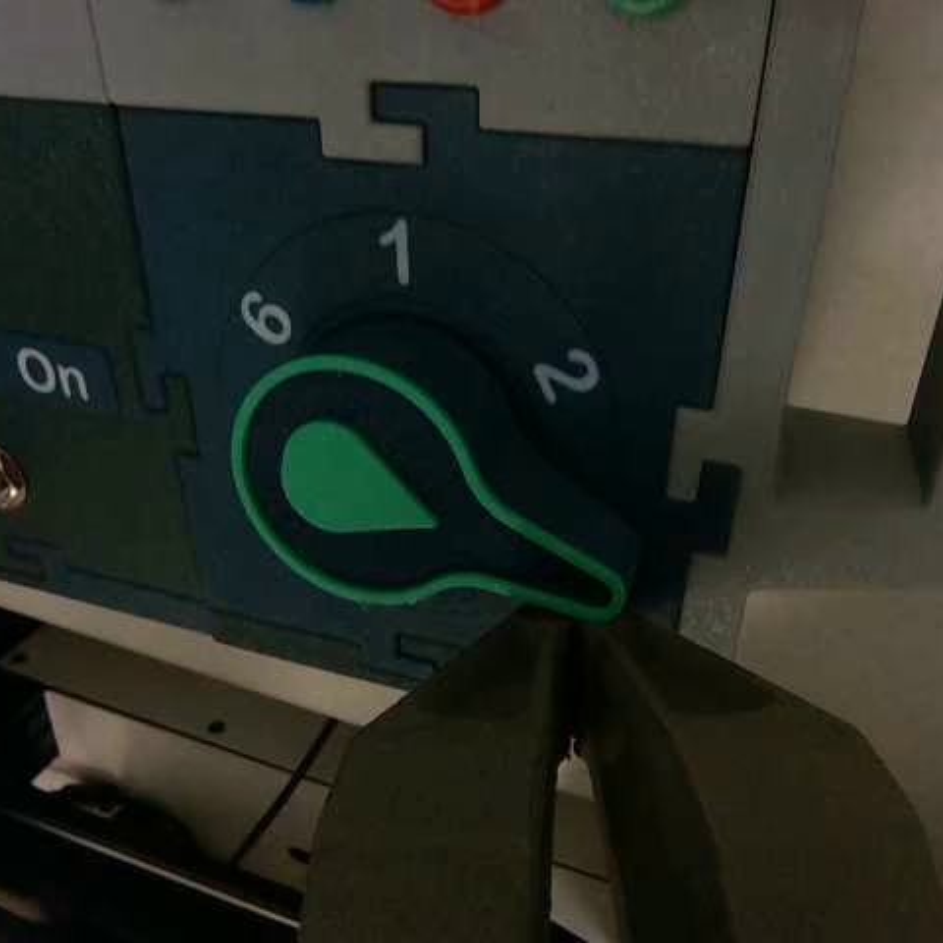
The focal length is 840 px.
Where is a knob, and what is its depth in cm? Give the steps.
Location: (362, 482)
Endpoints: (328, 590), (519, 426)
Size in the image = sqrt((519 - 328)^2 + (590 - 426)^2) = 252 px
Real size: about 4.1 cm
Depth = focal length * real size / size in the image = 840 * 4.1 / 252 = 13.7 cm
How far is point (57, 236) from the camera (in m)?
0.148
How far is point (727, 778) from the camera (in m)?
0.075
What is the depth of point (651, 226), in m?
0.117
